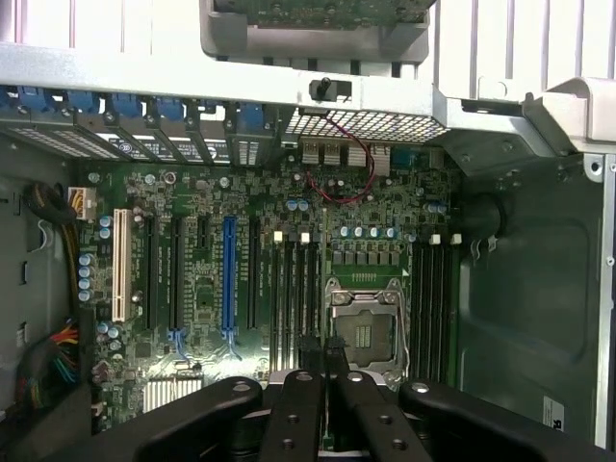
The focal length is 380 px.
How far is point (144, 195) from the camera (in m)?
0.30
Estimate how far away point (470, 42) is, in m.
0.37
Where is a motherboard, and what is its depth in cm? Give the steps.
Position in the image: (215, 267)
Edge pixels: (79, 296), (424, 274)
Apparent size = √((424 − 79)² + (296 − 274)²) = 346 px
True size ≈ 28.2 cm
Depth = focal length × true size ÷ apparent size = 380 × 28.2 ÷ 346 = 31.0 cm
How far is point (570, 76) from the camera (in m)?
0.39
